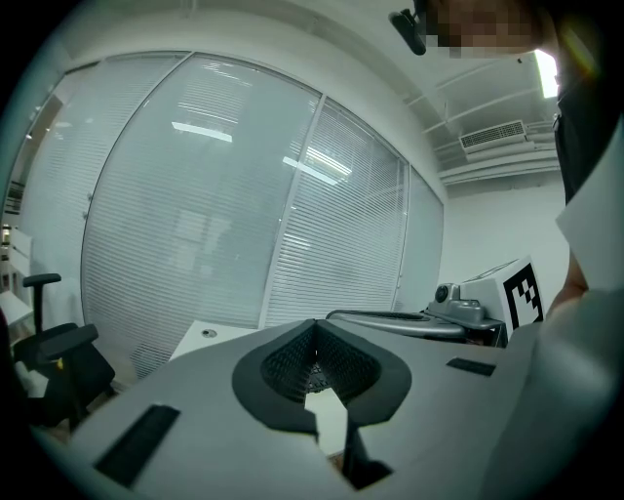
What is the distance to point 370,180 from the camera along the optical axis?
38.40 inches

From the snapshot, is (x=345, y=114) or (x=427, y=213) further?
(x=427, y=213)

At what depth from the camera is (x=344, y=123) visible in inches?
34.38

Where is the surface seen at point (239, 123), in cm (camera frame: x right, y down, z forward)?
(-38.2, -65.0, 57.5)

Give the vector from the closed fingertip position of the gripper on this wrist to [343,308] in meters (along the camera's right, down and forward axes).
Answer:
(0.186, 0.323, 0.783)

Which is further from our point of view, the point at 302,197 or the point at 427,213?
the point at 427,213

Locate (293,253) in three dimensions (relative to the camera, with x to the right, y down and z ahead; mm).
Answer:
(-99, 21, 743)

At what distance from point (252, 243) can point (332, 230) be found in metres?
0.448

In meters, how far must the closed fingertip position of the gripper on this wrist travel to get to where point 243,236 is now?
0.628

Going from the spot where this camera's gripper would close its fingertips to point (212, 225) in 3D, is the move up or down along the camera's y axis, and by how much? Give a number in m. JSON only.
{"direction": "up", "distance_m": 0.160}

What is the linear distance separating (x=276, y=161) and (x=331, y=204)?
1.250 feet

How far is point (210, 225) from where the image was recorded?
1.851 feet

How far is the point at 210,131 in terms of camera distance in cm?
51.5

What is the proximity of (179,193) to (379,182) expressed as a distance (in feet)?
4.093

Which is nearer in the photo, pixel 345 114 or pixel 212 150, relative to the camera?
pixel 212 150

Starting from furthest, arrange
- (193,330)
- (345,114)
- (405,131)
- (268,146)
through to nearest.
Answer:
1. (405,131)
2. (345,114)
3. (268,146)
4. (193,330)

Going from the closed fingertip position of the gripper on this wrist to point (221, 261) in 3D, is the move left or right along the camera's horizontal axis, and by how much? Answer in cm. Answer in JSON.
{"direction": "left", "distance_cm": 41.6}

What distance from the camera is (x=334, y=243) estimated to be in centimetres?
85.1

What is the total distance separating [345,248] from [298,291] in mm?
379

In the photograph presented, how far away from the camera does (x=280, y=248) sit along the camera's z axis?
69.4 centimetres

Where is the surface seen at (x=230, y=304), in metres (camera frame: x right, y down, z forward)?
(-0.386, 0.257, 0.612)

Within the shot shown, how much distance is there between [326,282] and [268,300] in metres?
0.334

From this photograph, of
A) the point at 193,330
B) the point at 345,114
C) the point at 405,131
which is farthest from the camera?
the point at 405,131

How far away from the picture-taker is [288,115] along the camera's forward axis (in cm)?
68.5

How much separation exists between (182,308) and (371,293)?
1.129 metres

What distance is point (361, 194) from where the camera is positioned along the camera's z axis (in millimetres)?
937

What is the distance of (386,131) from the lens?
1.049 metres
